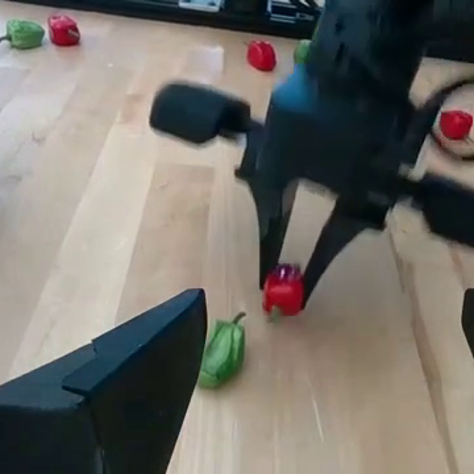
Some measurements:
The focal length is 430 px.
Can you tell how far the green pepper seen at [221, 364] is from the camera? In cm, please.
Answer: 22.6 cm
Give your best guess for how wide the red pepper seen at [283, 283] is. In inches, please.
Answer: 0.9 in
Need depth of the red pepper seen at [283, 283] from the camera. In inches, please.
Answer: 9.6 in
